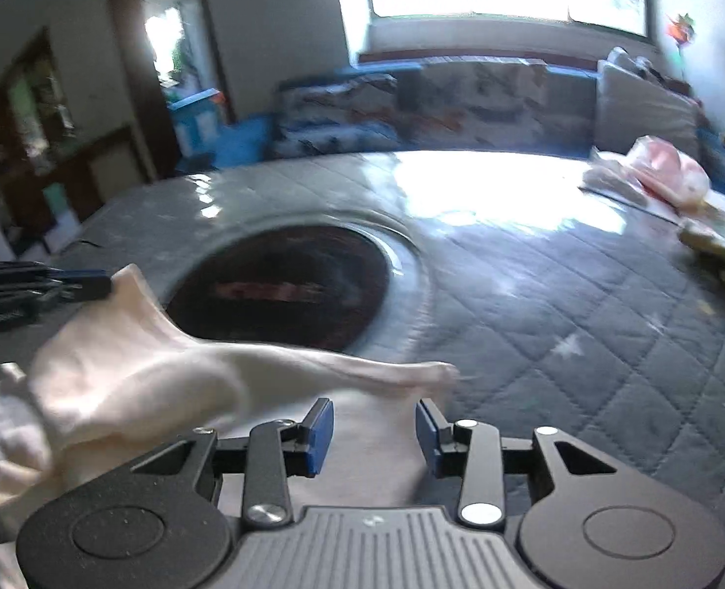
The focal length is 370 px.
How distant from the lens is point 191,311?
316 mm

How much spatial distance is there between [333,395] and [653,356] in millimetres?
223

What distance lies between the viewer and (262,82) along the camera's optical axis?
1.87 meters

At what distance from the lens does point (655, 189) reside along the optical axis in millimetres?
367

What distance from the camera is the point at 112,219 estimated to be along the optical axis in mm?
593

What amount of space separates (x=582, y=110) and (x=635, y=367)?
1.84m

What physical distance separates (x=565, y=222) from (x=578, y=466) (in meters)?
0.34

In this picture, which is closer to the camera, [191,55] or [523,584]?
[523,584]

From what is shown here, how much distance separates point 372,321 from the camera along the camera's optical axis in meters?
0.27

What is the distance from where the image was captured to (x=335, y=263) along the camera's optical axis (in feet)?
1.11

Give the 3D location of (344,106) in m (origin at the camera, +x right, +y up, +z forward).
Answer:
(-0.093, 0.944, 1.657)

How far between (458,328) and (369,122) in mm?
1653

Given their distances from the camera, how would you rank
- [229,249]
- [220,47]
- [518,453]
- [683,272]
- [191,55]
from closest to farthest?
[518,453]
[683,272]
[229,249]
[220,47]
[191,55]

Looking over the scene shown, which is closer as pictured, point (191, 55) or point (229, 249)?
point (229, 249)

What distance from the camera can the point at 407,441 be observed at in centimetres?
18.4

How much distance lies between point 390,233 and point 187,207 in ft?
1.17

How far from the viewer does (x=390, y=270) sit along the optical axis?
0.32m

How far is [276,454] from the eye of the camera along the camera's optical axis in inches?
2.98

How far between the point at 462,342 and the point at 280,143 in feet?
5.50

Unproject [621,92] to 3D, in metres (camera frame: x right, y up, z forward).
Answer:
(1.248, 1.021, 1.251)

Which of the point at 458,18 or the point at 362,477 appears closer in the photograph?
the point at 362,477

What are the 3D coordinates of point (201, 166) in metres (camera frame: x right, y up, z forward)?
(-0.684, 0.552, 1.380)

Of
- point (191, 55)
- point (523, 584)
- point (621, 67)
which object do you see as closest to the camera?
point (523, 584)
